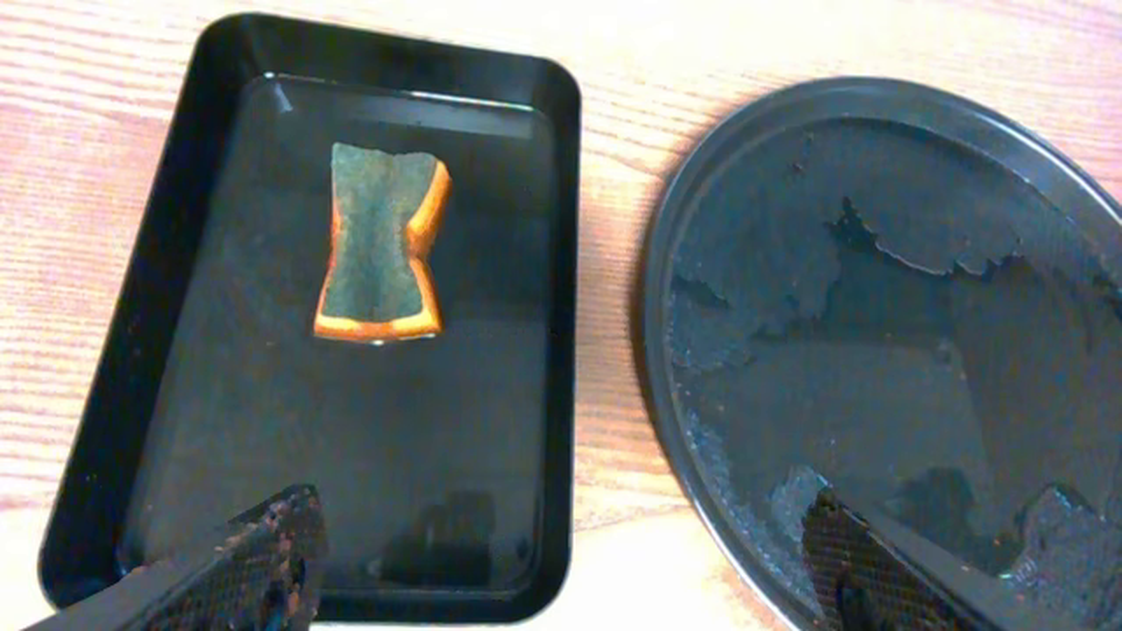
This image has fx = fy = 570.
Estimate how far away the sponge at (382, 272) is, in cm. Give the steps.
Real span ≈ 9.2 cm
Endpoints: (375, 342), (395, 155)
Span in pixels = √((395 − 375)² + (342 − 155)²) = 188 px
Distance = focal length × real span ÷ span in pixels = 570 × 9.2 ÷ 188 = 27.9 cm
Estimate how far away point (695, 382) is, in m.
0.300
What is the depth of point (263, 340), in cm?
26.8
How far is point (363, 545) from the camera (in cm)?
24.8
